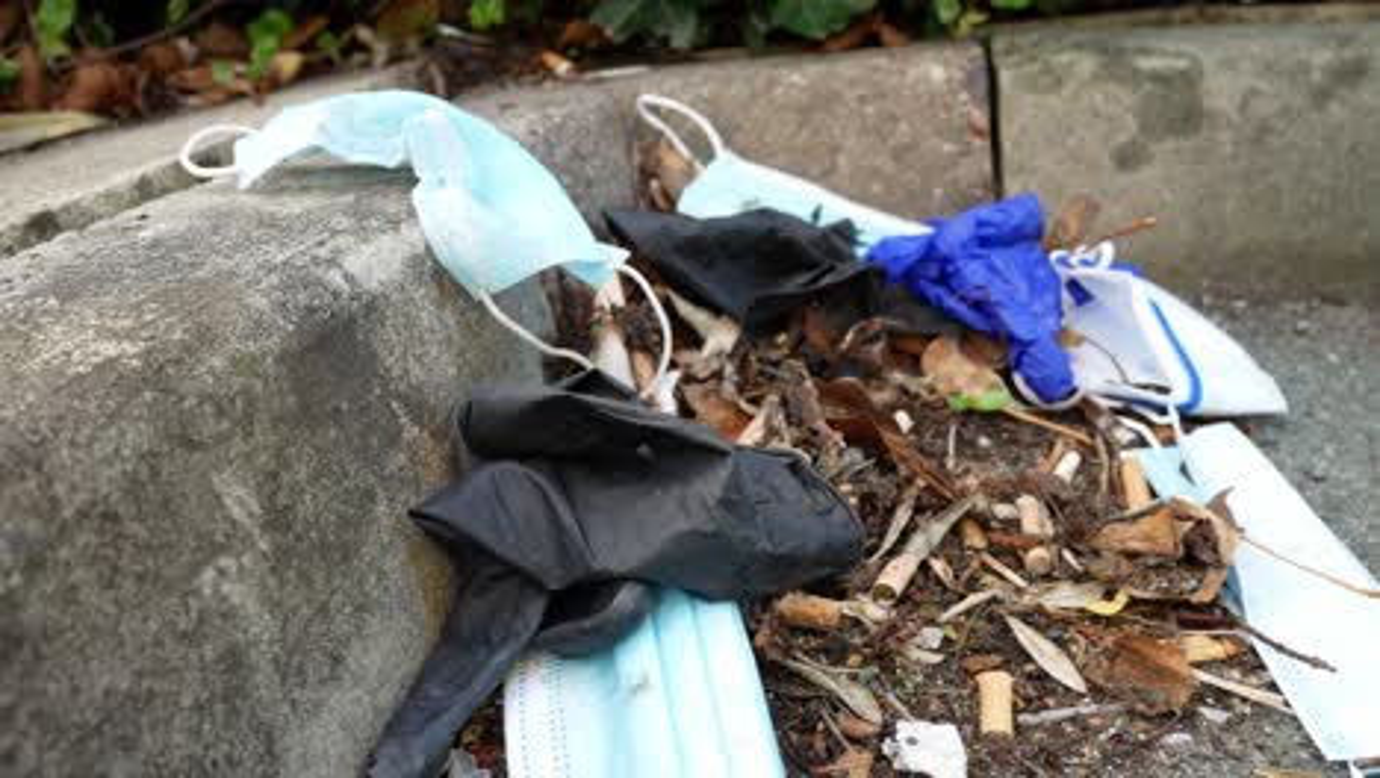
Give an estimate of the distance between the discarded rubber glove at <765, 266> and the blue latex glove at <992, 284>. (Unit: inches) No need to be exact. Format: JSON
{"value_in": 4}

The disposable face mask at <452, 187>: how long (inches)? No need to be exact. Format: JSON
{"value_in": 7}

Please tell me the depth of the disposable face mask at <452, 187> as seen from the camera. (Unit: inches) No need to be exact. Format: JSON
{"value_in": 24}

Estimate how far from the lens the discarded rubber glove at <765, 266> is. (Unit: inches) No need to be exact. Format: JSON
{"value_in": 29}

